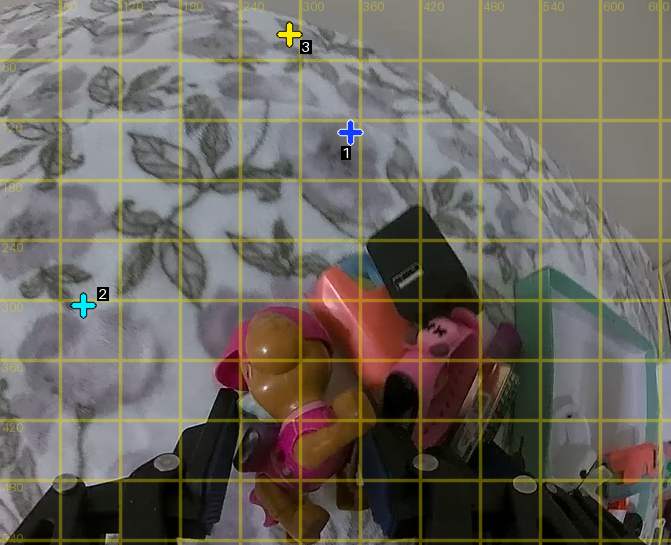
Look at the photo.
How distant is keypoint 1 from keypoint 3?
Approx. 0.143 metres

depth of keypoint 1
Approx. 0.203 metres

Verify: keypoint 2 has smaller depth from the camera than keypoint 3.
Yep

